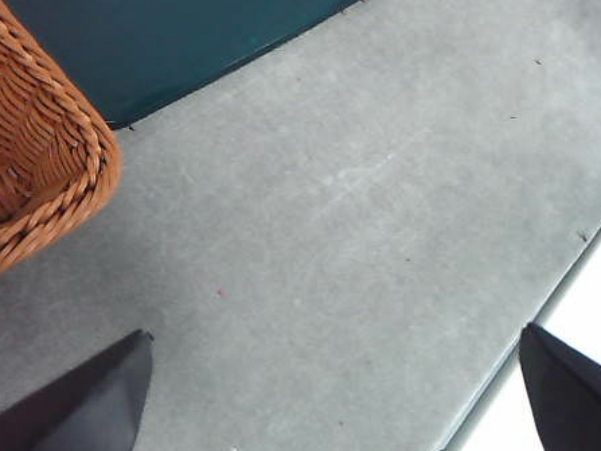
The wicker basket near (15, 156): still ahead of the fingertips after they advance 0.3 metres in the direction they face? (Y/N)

N

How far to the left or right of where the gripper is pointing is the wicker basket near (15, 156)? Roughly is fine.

left by 0.16 metres

